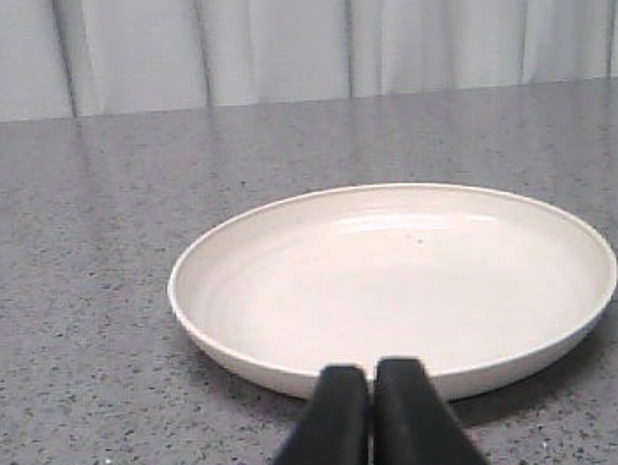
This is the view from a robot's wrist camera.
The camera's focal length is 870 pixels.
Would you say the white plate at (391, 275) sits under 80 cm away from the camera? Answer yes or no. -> yes
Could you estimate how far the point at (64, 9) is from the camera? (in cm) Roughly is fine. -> Around 77 cm.
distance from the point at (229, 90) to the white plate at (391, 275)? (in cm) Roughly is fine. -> About 42 cm, straight-line.
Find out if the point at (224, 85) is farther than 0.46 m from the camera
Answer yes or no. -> yes
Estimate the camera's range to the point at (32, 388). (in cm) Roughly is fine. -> About 37 cm from the camera.
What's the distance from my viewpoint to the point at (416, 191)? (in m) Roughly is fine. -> About 0.48 m.
